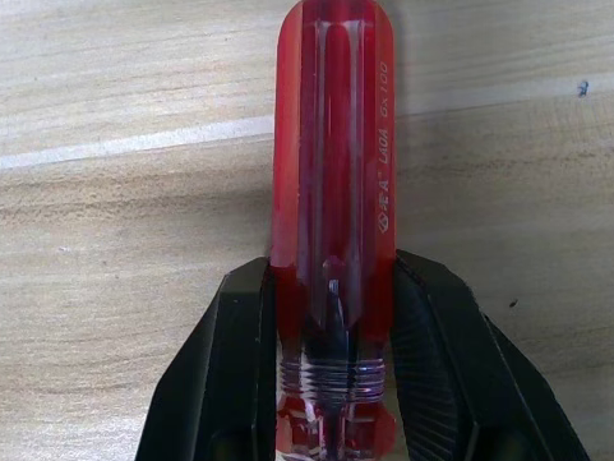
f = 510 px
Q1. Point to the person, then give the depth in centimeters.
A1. person not visible

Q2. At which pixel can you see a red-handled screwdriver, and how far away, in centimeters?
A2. (332, 226), 8.9 centimeters

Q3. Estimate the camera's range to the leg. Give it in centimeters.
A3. no leg visible

